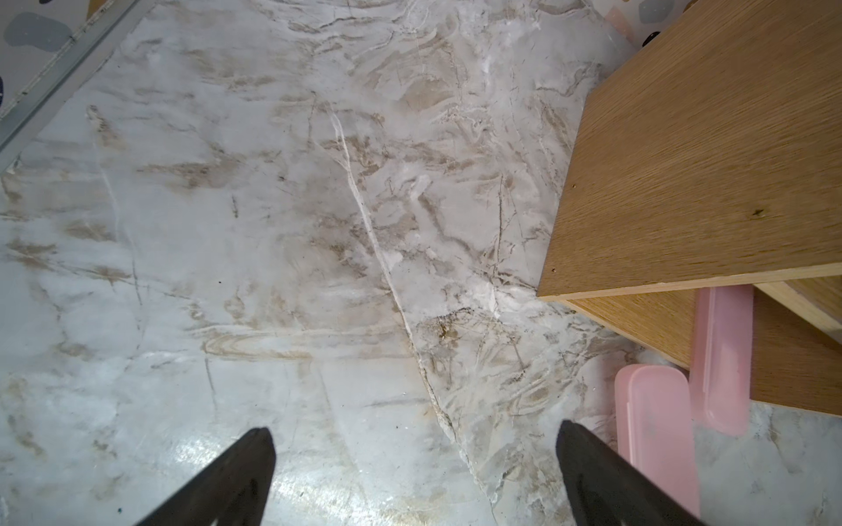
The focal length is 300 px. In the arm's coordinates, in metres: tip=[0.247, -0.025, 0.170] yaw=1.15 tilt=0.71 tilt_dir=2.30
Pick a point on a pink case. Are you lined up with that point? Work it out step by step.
Pink case: pixel (650, 388)
Going straight down, the gripper lands at: (352, 370)
Gap right in the picture ≈ 0.269 m
Gap up in the picture ≈ -0.020 m
Picture right, in the arm's axes = (cos(yaw), sin(yaw)) = (cos(1.15), sin(1.15)) = (0.408, 0.913)
Picture up, in the arm's axes = (-sin(yaw), cos(yaw)) = (-0.913, 0.408)
Move = gap right × picture right + gap up × picture up = 0.269 × (0.408, 0.913) + (-0.020) × (-0.913, 0.408) = (0.128, 0.237) m
Goal = tip + move = (0.247, -0.025) + (0.128, 0.237) = (0.375, 0.212) m
Distance to move = √(0.128² + 0.237²) = 0.269 m
Lined up (within 0.02 m)? 0.269 ≥ 0.02, so no
